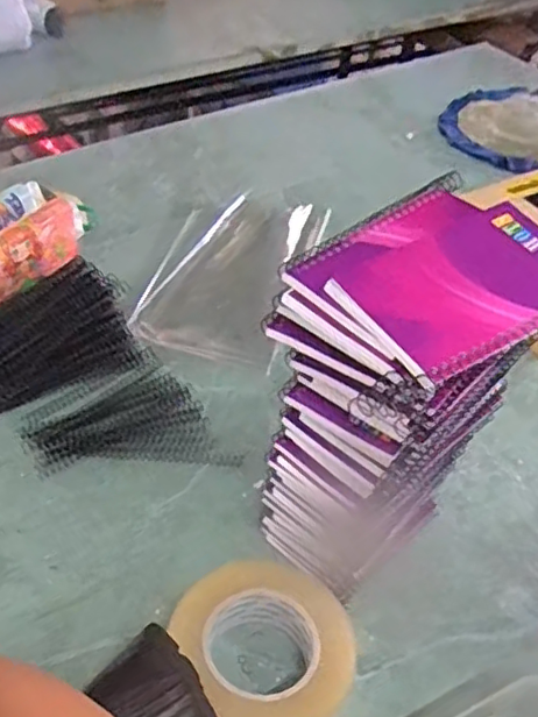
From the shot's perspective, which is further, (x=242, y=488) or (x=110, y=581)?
(x=242, y=488)

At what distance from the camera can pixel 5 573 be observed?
0.541 meters

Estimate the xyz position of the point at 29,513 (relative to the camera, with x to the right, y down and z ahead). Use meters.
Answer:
(-0.215, 0.141, 0.587)

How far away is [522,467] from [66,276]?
1.598 ft

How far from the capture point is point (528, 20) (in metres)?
2.250

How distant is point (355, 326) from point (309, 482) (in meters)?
0.192

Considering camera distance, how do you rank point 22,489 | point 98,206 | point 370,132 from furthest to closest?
point 370,132, point 98,206, point 22,489

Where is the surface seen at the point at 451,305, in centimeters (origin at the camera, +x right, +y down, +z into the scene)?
(9.3, -2.4, 37.7)

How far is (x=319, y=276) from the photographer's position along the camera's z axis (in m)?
0.388

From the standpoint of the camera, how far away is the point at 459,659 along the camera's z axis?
515mm

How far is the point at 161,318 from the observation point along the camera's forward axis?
0.790 m

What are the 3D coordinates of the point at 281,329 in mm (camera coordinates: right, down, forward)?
(6, -14, 412)

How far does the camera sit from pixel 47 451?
630 millimetres

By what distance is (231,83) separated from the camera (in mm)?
1888

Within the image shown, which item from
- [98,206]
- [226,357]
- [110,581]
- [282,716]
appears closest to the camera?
[282,716]

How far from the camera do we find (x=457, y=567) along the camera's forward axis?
573 mm

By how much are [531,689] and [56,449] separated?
0.439 meters

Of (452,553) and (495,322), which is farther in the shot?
(452,553)

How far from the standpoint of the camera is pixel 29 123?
164.3 centimetres

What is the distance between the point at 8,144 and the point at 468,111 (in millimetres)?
1049

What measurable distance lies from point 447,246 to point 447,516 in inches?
11.22

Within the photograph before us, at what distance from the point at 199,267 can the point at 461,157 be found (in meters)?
0.490
